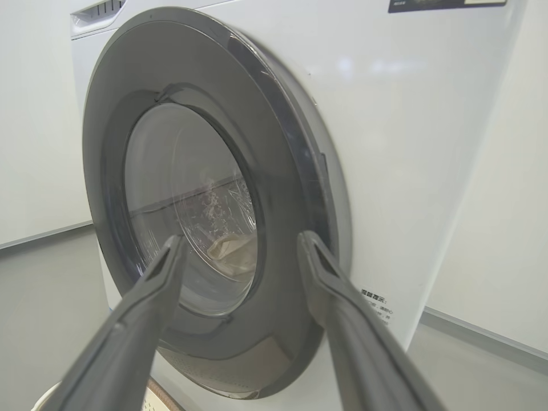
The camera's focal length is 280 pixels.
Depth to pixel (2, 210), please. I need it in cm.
about 96.2 centimetres
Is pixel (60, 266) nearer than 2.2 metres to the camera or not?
yes
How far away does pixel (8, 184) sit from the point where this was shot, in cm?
about 95.5 centimetres
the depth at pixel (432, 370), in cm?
about 77.5 centimetres
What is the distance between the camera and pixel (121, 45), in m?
about 0.305 metres
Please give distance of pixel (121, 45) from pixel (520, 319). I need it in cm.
about 106.9 centimetres
